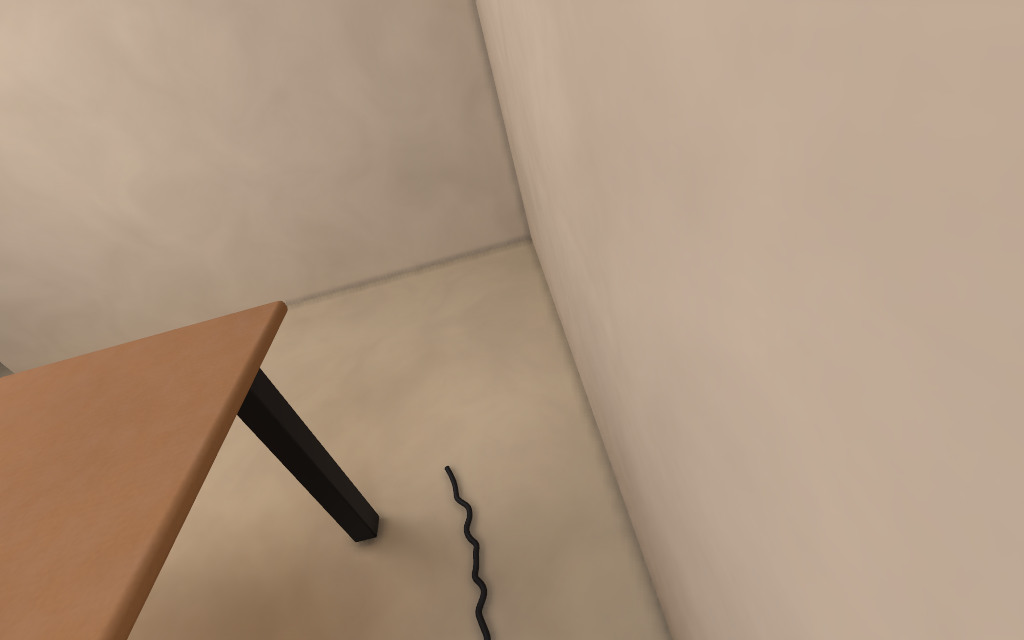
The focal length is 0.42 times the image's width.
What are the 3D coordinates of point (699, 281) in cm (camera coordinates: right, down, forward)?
(11.9, -2.4, 28.7)

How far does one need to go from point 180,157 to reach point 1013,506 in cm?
257.9

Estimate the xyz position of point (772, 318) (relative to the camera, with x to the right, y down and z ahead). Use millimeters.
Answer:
(122, -1, 211)

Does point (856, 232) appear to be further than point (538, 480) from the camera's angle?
No

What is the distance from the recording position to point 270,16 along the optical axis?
68.51 inches

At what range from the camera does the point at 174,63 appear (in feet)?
5.875

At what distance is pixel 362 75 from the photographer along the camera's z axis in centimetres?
189.2

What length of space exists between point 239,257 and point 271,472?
125.6 cm

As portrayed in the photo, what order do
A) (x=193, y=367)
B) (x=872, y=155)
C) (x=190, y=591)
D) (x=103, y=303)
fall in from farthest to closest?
(x=103, y=303), (x=190, y=591), (x=193, y=367), (x=872, y=155)

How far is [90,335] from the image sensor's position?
8.053 feet

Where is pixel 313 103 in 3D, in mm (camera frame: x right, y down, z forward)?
(-851, -928, 1931)

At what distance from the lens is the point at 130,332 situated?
97.37 inches

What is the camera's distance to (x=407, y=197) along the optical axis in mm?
2219

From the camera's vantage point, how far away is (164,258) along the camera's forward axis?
2.252 meters

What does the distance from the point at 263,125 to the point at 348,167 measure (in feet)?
1.223

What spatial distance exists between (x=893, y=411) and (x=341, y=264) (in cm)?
248.4

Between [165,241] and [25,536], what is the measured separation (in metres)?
2.064

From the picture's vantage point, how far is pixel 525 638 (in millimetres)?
992

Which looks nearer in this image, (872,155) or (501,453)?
(872,155)

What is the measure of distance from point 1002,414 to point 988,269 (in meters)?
0.038

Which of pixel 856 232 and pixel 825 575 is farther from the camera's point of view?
pixel 825 575

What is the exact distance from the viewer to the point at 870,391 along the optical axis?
15.9 cm

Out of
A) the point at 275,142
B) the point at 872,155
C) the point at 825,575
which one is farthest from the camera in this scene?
the point at 275,142
